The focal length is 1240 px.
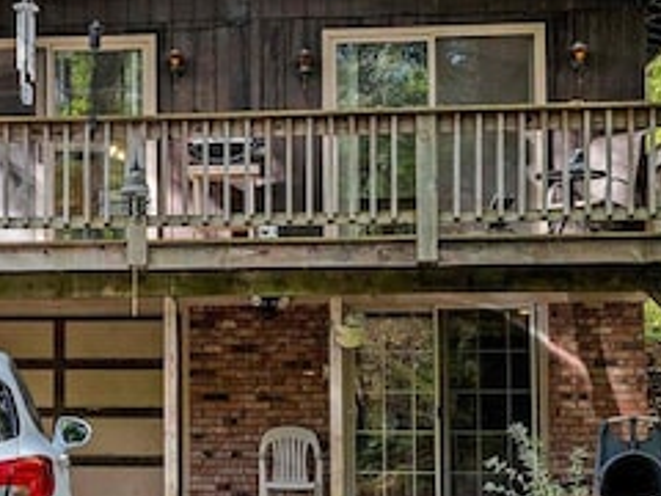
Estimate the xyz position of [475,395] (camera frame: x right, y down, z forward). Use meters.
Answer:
(1.38, 1.44, 12.31)

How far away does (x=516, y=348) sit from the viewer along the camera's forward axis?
12364mm

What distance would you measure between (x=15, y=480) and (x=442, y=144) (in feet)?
23.3

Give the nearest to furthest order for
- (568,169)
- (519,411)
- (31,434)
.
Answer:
(31,434)
(568,169)
(519,411)

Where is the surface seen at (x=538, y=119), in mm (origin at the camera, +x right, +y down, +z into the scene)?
(1537, -956, 9759)

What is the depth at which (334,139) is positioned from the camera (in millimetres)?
9734

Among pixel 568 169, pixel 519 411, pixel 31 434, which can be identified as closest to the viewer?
pixel 31 434

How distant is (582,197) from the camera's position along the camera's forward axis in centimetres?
1094

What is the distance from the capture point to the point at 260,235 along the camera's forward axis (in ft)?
36.2

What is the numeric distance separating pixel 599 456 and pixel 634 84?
3.70 metres

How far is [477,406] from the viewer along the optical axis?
12.3 meters

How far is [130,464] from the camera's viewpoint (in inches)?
490

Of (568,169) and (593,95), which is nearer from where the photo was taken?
(568,169)

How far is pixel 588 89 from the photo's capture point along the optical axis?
12.3 meters

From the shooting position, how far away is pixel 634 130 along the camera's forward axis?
10.1 m

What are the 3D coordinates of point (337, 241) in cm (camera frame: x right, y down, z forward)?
(4, -5, 991)

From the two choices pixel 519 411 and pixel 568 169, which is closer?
pixel 568 169

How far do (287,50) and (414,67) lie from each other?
1242 mm

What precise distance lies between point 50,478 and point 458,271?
557 centimetres

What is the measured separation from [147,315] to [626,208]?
16.0 ft

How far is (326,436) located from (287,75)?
3.54 m

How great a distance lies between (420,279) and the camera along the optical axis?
33.2 ft
